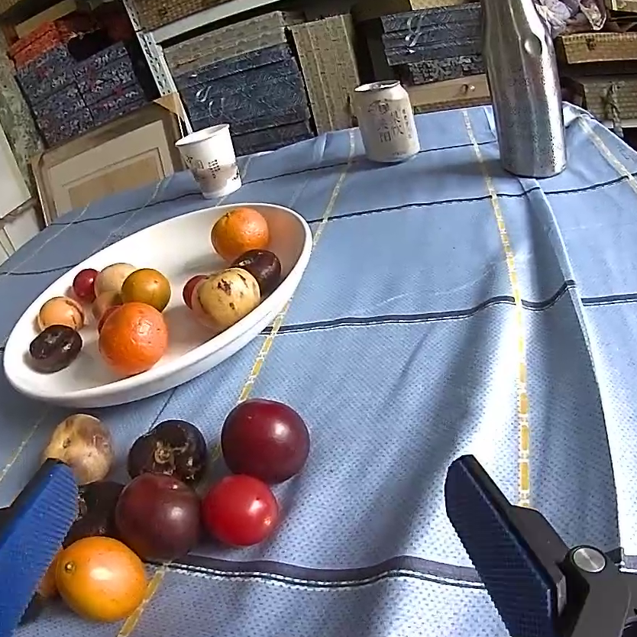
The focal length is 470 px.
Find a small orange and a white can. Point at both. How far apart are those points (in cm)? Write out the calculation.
Small orange: pixel (240, 228), depth ≈ 36.1 cm
White can: pixel (380, 104), depth ≈ 45.5 cm
Gap across the image ≈ 21.9 cm
Depth gap = 45.5 - 36.1 = 9.4 cm
Distance = √(gap across the image² + depth gap²) = √(21.9² + 9.4²) = 23.8 cm
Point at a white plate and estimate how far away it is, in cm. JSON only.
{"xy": [176, 246], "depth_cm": 44.3}
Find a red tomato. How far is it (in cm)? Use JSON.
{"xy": [240, 511], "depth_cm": 17.6}
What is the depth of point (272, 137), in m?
1.394
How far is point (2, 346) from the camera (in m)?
0.439
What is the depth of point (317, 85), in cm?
126.6
